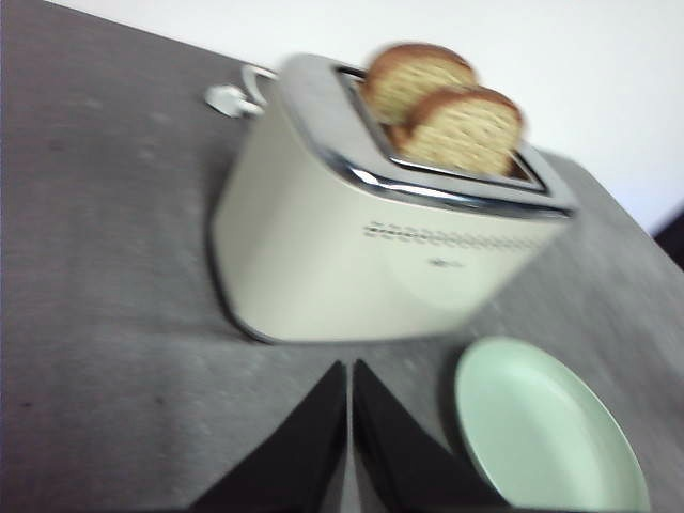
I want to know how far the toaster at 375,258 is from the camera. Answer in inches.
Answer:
12.7 in
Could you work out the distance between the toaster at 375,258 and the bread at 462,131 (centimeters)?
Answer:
10.7 cm
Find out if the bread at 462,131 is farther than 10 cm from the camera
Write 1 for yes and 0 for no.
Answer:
1
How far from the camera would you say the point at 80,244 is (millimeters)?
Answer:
379 mm
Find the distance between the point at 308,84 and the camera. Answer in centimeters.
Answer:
31.8 cm
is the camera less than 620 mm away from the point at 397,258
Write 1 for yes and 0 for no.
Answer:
1
